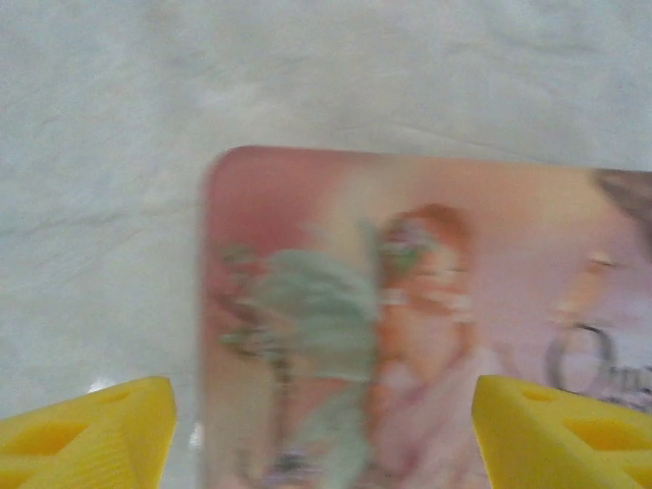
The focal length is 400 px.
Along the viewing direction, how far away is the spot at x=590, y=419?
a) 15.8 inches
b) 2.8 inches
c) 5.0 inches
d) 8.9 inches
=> b) 2.8 inches
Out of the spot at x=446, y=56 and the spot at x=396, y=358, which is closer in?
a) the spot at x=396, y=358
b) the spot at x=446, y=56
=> a) the spot at x=396, y=358
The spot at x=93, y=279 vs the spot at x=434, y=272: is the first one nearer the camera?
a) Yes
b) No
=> b) No
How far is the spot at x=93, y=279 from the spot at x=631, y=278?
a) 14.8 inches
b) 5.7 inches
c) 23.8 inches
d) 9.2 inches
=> d) 9.2 inches
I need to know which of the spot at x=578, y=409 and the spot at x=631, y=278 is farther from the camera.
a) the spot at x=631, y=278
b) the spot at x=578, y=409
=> a) the spot at x=631, y=278
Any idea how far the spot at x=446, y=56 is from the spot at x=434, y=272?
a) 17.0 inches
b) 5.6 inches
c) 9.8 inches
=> b) 5.6 inches
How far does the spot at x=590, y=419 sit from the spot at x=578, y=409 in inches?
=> 0.1 inches
